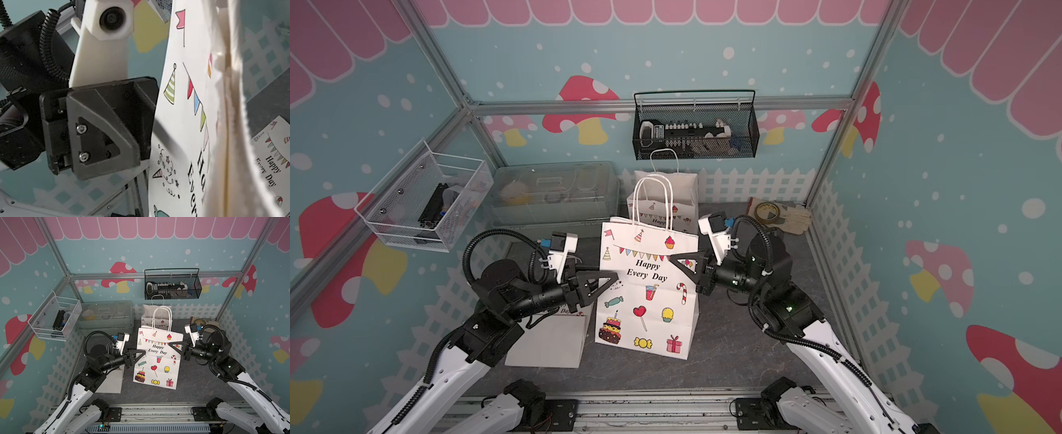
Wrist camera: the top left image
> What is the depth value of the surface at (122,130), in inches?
8.9 inches
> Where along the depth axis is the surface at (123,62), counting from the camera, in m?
0.272 meters
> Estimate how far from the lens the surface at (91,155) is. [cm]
24.7 centimeters
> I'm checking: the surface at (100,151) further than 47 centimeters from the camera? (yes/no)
no
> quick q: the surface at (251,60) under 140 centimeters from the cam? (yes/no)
yes
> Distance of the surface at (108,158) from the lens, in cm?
24.0 centimeters
